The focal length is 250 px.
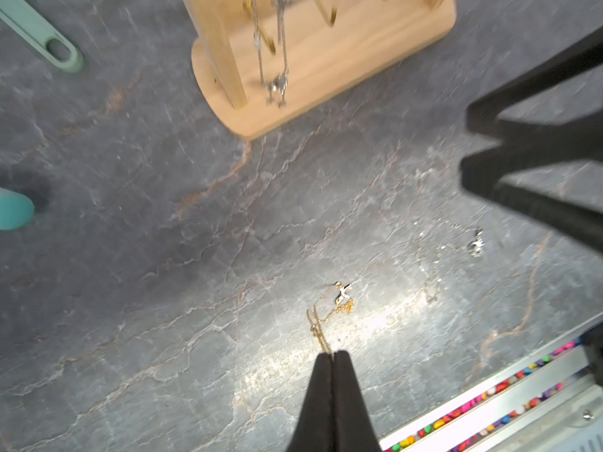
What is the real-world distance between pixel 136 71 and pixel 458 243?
1.072ft

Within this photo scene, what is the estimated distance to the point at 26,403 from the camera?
21.8 cm

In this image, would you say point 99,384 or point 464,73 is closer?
point 99,384

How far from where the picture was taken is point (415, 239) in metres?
0.23

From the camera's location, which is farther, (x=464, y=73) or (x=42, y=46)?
(x=464, y=73)

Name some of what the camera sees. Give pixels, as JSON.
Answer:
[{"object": "necklace", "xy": [338, 299]}, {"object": "silver chain", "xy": [278, 78]}]

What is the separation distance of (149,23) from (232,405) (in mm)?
316

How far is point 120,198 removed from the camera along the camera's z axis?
0.743ft

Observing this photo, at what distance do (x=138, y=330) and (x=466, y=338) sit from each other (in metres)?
0.29

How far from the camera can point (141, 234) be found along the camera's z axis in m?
0.23

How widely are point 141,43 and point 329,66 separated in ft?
0.54

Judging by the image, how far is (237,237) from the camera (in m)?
0.23

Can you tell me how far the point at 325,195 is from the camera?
0.23m

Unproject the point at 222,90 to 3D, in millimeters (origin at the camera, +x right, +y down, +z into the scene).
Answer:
(-66, -108, 222)

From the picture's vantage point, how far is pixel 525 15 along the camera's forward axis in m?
0.25

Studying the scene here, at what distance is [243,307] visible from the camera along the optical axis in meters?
0.23

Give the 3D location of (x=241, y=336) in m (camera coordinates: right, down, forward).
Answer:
(-0.050, 0.088, 0.226)
